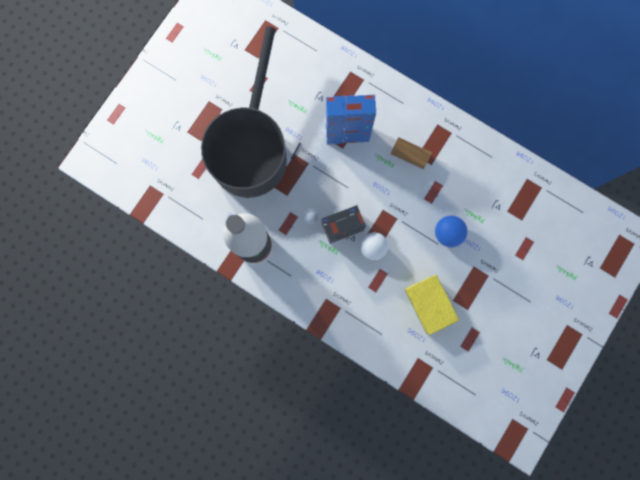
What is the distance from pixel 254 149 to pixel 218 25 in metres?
0.300

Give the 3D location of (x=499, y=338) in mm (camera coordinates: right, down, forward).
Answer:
(372, 204, 1213)

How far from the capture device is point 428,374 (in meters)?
1.203

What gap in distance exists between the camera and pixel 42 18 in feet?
6.768

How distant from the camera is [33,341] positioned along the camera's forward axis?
190.7 centimetres

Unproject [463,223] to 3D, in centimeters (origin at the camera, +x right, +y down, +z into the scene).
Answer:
(29.2, -3.4, 118.9)

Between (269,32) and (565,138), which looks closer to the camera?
(269,32)

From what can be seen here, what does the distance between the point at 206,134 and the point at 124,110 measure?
9.13 inches

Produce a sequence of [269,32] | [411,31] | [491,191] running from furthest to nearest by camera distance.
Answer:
[411,31] → [491,191] → [269,32]

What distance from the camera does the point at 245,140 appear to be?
1.269 meters

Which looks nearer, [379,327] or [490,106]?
[379,327]

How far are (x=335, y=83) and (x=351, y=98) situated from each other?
20.7 cm

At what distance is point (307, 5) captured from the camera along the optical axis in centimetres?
197.4

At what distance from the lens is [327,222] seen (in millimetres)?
1182

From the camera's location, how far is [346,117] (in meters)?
1.109

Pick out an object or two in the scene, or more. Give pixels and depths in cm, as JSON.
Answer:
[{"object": "ball", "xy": [374, 246], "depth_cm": 118.3}]

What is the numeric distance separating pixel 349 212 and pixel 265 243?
198 mm

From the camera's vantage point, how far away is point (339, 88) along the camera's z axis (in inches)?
50.75
